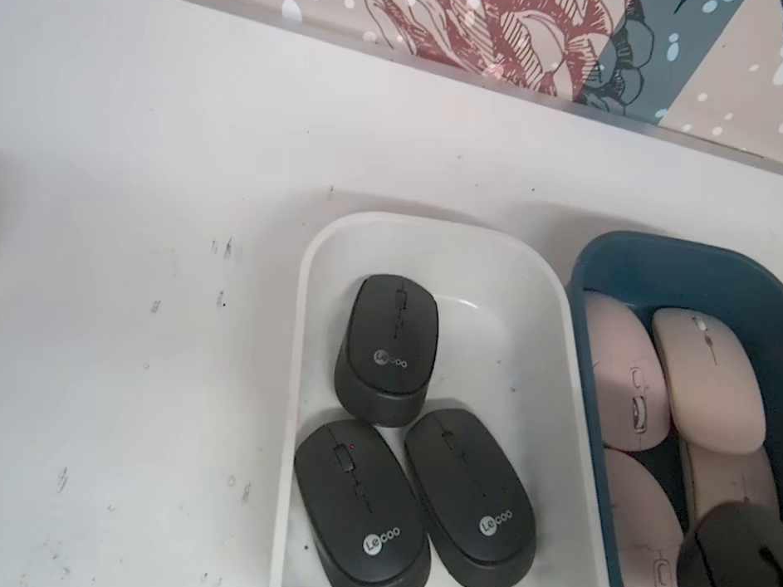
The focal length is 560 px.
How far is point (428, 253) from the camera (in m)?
0.363
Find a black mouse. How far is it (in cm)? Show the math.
Pixel: (364, 511)
Opposite edges: (314, 532), (416, 501)
Size in pixels = √((416 − 314)² + (532 − 501)²) = 107 px
Actual size ≈ 5.6 cm
Depth = focal length × actual size / size in pixels = 560 × 5.6 / 107 = 29.3 cm
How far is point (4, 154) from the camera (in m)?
0.384
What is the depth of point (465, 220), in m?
0.435
